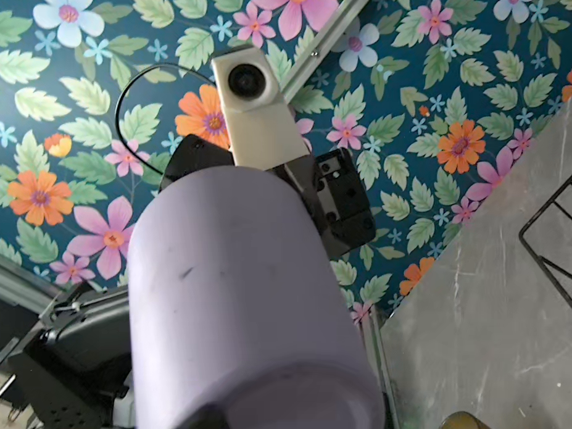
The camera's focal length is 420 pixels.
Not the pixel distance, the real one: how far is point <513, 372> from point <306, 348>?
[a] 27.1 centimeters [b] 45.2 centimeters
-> b
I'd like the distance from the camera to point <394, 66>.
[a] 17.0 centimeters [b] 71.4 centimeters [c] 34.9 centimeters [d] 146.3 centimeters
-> b
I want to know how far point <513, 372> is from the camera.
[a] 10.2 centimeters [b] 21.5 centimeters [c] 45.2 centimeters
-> c
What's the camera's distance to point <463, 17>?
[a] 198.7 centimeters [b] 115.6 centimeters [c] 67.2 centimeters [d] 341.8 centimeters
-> c
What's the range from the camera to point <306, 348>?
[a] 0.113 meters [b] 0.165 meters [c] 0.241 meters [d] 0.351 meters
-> a
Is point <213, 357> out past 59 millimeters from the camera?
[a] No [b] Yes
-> b
